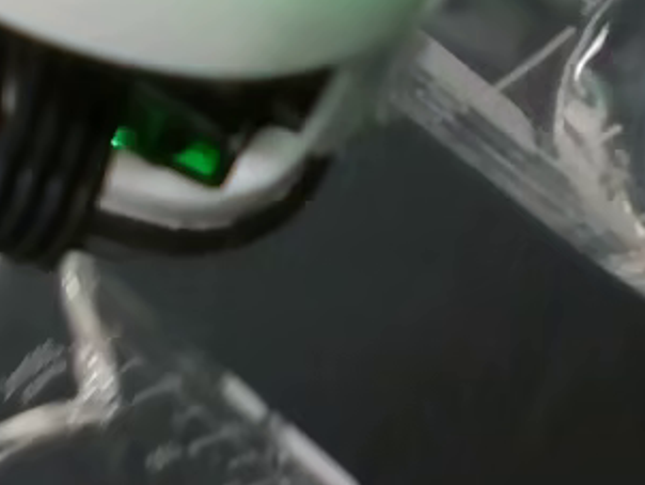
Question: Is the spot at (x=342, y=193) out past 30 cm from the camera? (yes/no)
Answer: yes

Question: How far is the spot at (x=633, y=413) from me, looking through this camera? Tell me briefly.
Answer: It's roughly 24.9 cm from the lens.

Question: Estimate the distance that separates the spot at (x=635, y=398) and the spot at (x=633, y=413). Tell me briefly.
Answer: Around 0.4 cm, point to point.

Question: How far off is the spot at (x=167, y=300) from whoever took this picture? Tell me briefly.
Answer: 40.0 cm, roughly.

